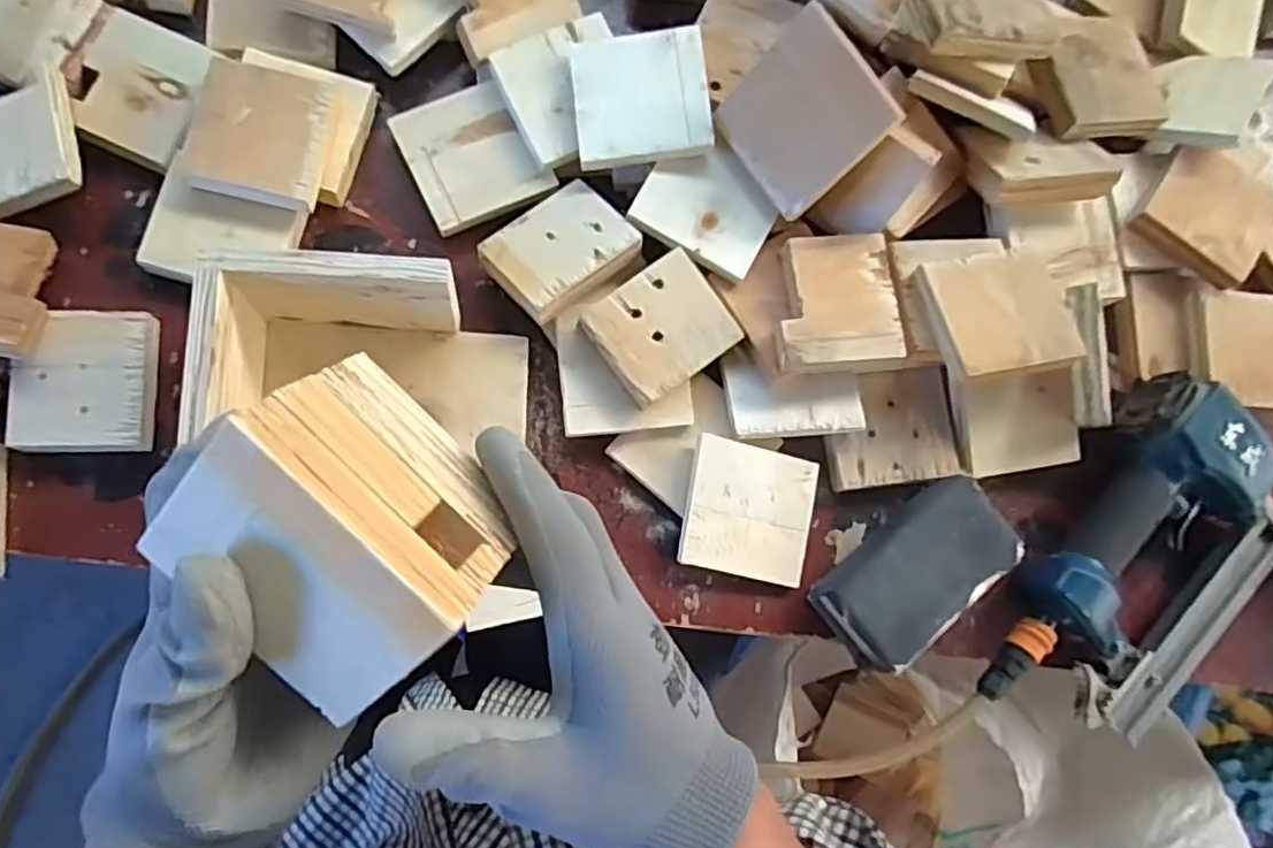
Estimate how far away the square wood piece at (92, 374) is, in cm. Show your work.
Opposite edges: (8, 382), (158, 382)
True size ≈ 9.9 cm
Size in pixels = 158 - 8 = 150 px
Focal length ≈ 730 px
Depth = focal length × true size / size in pixels = 730 × 9.9 / 150 = 48.2 cm
